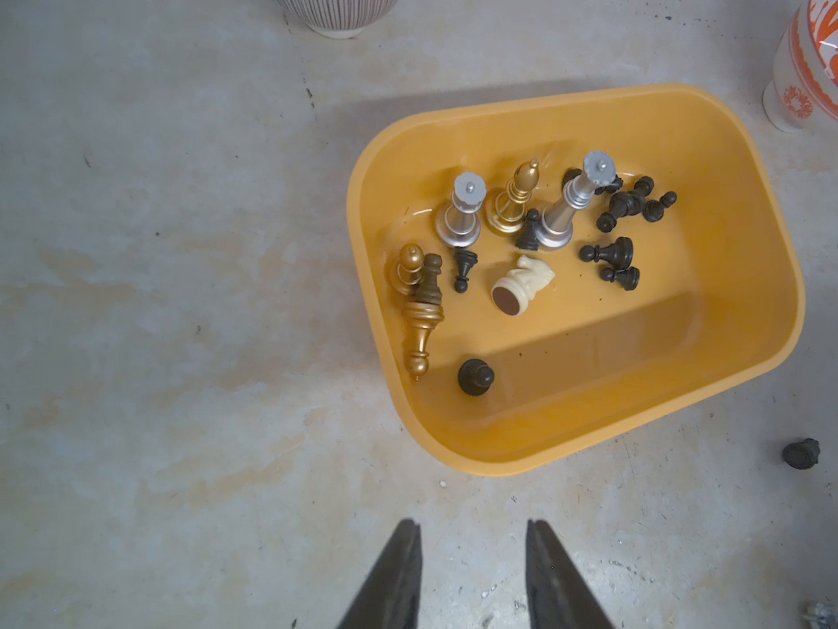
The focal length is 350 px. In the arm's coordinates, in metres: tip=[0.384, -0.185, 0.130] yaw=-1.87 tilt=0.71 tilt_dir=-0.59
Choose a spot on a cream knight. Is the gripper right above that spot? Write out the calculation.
Cream knight: pixel (522, 283)
Spot straight below the gripper: (415, 462)
Gap right in the picture ≈ 0.061 m
Gap up in the picture ≈ 0.098 m
Picture right, in the arm's axes = (cos(yaw), sin(yaw)) = (cos(-1.87), sin(-1.87)) = (-0.295, -0.956)
Picture up, in the arm's axes = (-sin(yaw), cos(yaw)) = (0.956, -0.295)
Move = gap right × picture right + gap up × picture up = 0.061 × (-0.295, -0.956) + 0.098 × (0.956, -0.295) = (0.076, -0.087) m
Goal = tip + move = (0.384, -0.185) + (0.076, -0.087) = (0.460, -0.272) m
Length of the move = √(0.076² + (-0.087)²) = 0.116 m
Lined up (within 0.02 m)? 0.116 ≥ 0.02, so no
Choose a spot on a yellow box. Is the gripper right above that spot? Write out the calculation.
Yellow box: pixel (737, 381)
Spot straight below the gripper: (415, 462)
Gap right in the picture ≈ 0.161 m
Gap up in the picture ≈ 0.041 m
Picture right, in the arm's axes = (cos(yaw), sin(yaw)) = (cos(-1.87), sin(-1.87)) = (-0.295, -0.956)
Picture up, in the arm's axes = (-sin(yaw), cos(yaw)) = (0.956, -0.295)
Move = gap right × picture right + gap up × picture up = 0.161 × (-0.295, -0.956) + 0.041 × (0.956, -0.295) = (-0.008, -0.166) m
Goal = tip + move = (0.384, -0.185) + (-0.008, -0.166) = (0.376, -0.351) m
Length of the move = √((-0.008)² + (-0.166)²) = 0.166 m
Lined up (within 0.02 m)? 0.166 ≥ 0.02, so no
